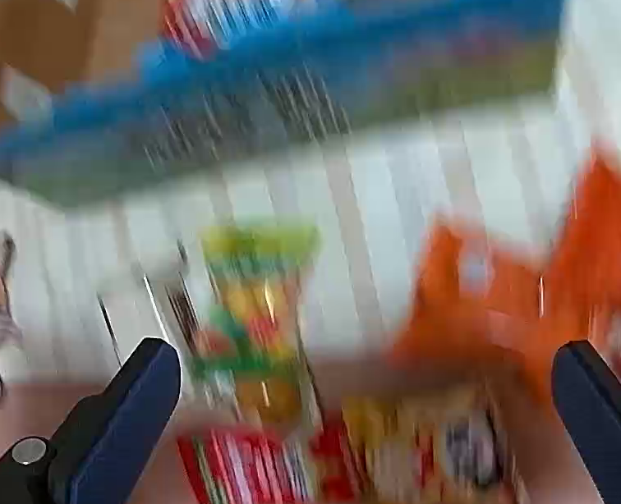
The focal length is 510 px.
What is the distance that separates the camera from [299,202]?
28.9 cm

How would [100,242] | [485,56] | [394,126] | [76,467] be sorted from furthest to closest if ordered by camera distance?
[100,242] → [394,126] → [485,56] → [76,467]

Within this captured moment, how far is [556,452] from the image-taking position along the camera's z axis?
0.232 metres

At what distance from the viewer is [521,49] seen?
0.197 metres

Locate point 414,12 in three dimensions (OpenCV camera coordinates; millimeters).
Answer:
(36, -86, 165)

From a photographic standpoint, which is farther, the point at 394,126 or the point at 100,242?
the point at 100,242

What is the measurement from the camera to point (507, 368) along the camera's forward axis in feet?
0.803

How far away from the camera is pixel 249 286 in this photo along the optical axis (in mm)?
295

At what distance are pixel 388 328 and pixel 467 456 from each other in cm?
8.4

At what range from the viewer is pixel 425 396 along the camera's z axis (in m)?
0.260

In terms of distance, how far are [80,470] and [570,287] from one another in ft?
0.738

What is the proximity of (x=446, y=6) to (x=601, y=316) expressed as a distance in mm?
168

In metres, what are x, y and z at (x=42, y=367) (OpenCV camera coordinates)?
(-0.215, 0.095, 0.356)

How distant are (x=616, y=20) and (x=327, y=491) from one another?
0.330m

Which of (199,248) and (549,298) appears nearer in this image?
(549,298)

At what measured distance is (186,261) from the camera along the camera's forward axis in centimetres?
31.2

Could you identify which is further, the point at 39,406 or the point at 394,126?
the point at 39,406

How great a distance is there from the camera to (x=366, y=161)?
10.94 inches

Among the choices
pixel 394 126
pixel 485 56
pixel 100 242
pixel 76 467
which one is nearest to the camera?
pixel 76 467

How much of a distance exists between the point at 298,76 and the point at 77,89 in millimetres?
240

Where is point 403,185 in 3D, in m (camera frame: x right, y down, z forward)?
(0.050, -0.036, 0.269)

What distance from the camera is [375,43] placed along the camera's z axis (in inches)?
7.18

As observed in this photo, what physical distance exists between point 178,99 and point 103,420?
0.161 metres
